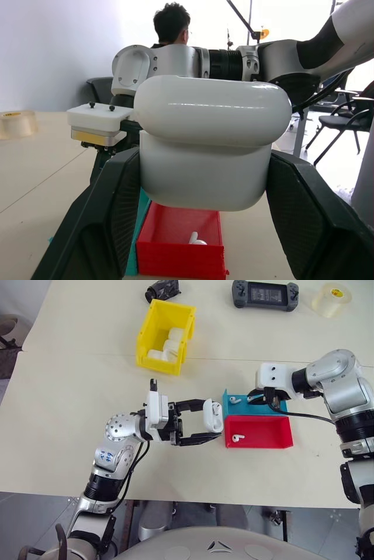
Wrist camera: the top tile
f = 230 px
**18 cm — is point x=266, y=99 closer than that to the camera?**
Yes

